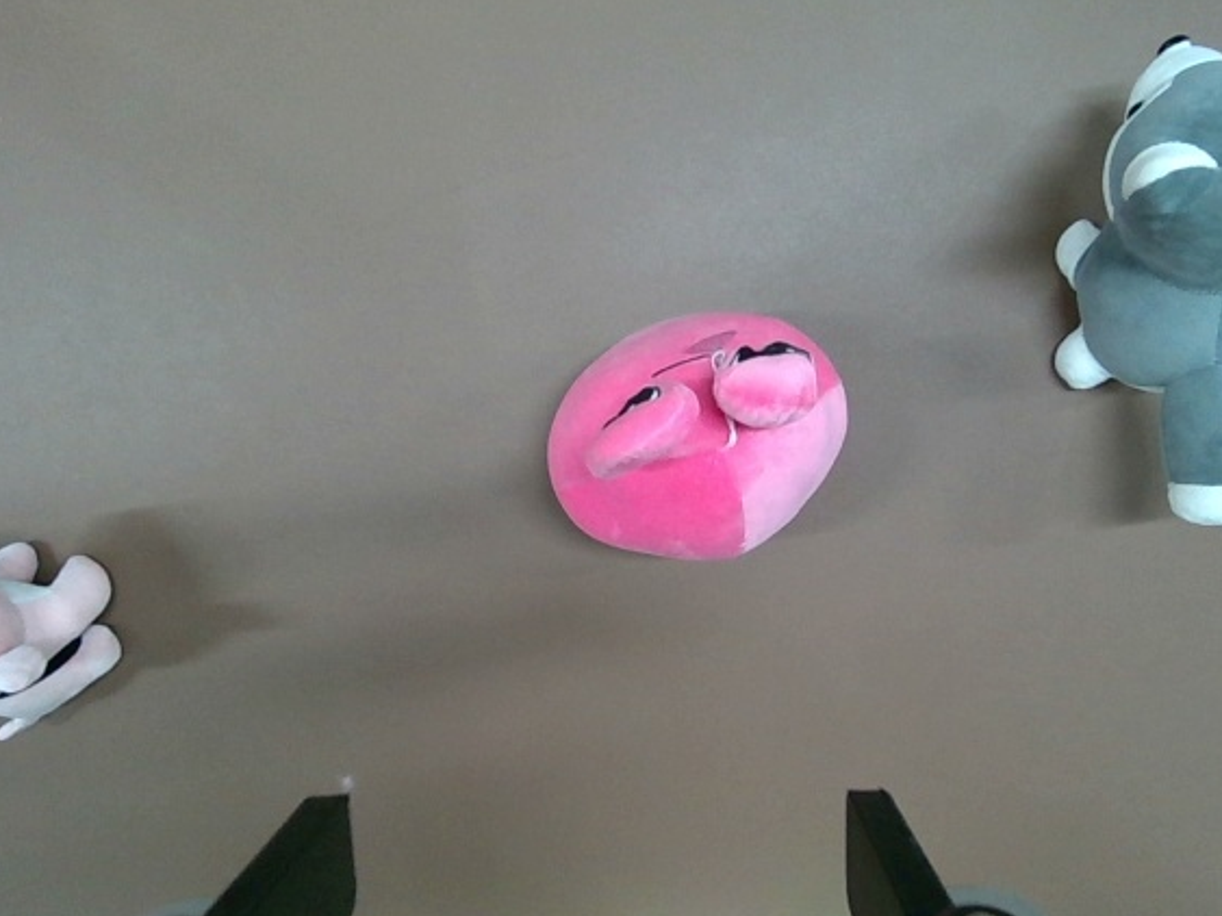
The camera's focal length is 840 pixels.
### After rotating the frame by 180°, which direction from the pale pink plush at <24, 628>, right or left, would you look to find the grey husky plush at <1199, 220>?
(A) left
(B) right
A

### If a tape measure were stretched from the pale pink plush at <24, 628> to the pink toy, which way would it unroll in the image, left or right?
(A) left
(B) right
B

### After releasing the pink toy, which way in the camera image should the wrist move to get to the grey husky plush at <1199, 220>, left or right?
(A) right
(B) left
A

